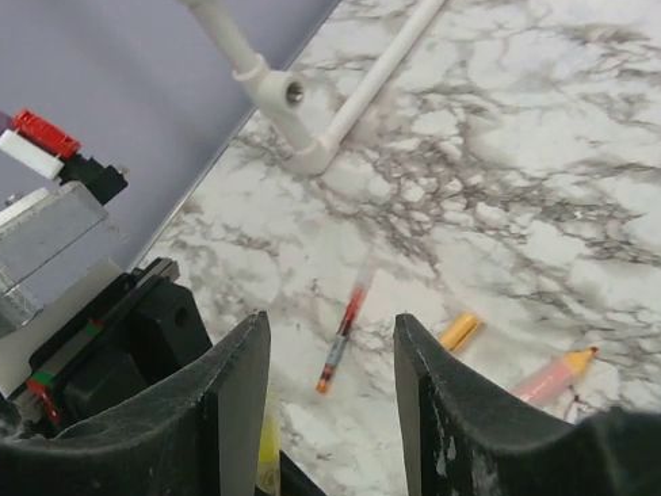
**Is it the case that the red pen at pixel (x=340, y=336) is closer to the camera than the salmon pen at pixel (x=553, y=374)? Write 1 for yes and 0 for no.**
0

**Distance of pixel (x=440, y=415) from the lens (inches)?**
3.2

**What is the distance between the camera and pixel (x=375, y=95) (inches)?**
26.7

**Determine the distance from the salmon pen at pixel (x=553, y=374) to the red pen at pixel (x=340, y=336). I need it in inches.**
8.0

**Depth to pixel (x=603, y=178), please. I need it in inches.**
20.2

**Estimate how far from the lens pixel (x=42, y=134) is. I need it in inches.**
6.5

**Of pixel (x=416, y=363) and pixel (x=377, y=431), which is a longer way from the camera?**
pixel (x=377, y=431)

**Please report the distance between the lens and the yellow-orange cap at pixel (x=461, y=331). I need it in inches.**
18.8

